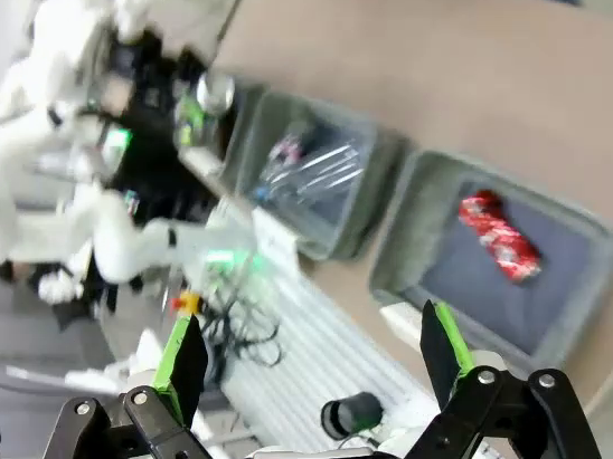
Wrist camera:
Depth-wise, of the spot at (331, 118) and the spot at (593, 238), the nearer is the spot at (593, 238).
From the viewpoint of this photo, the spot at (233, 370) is 108cm away.
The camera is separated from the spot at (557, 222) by 45cm.
